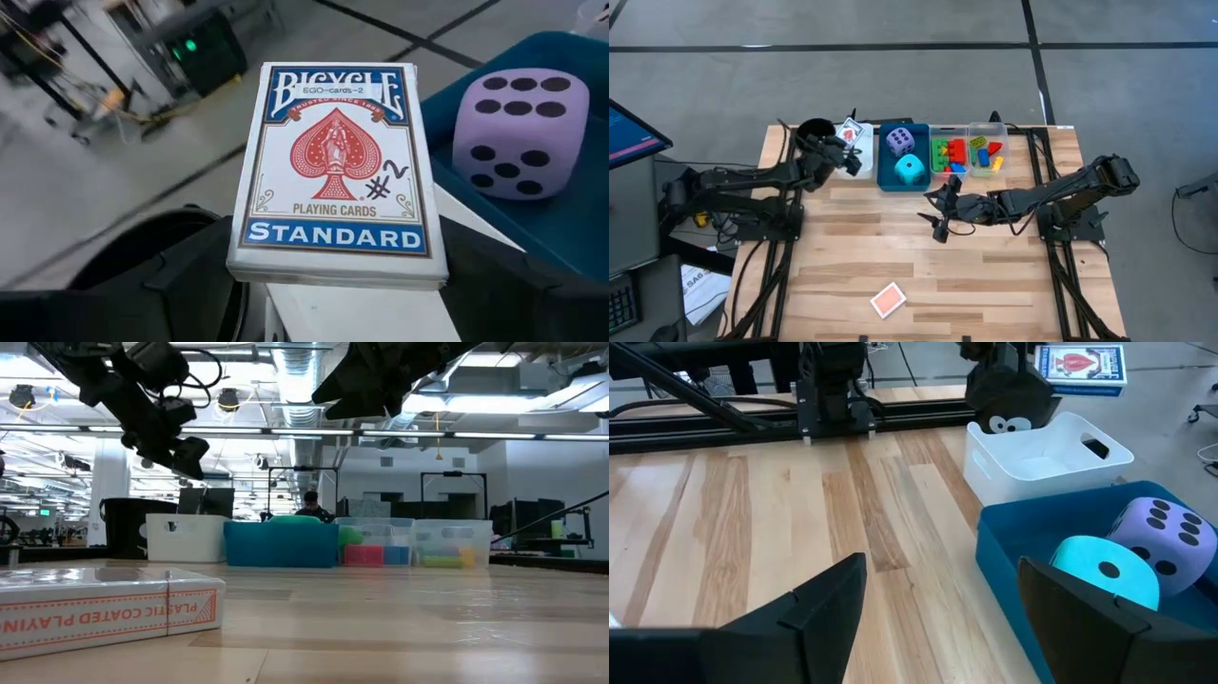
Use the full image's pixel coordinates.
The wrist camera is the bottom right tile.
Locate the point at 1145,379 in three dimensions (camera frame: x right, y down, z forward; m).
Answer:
(2.605, -1.518, 3.451)

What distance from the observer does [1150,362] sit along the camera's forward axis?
3.743 m

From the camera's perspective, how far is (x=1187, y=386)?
11.149 ft

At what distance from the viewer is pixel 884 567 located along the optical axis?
0.350 metres

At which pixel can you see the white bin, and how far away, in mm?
(1047, 456), 518 mm

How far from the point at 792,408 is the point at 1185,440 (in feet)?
10.258

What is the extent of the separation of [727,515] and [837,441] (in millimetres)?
212

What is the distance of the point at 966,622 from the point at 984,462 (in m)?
0.203

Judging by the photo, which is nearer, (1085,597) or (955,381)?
(1085,597)

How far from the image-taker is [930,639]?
0.969 ft

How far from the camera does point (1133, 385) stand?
10.828ft

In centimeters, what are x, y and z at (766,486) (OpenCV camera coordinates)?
(-20.5, -3.9, 43.0)

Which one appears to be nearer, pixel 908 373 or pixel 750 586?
pixel 750 586

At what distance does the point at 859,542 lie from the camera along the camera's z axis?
373 millimetres

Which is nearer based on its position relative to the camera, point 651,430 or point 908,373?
point 651,430

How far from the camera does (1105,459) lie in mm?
449

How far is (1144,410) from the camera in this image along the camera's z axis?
9.328 ft

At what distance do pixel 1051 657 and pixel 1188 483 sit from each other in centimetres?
269.4
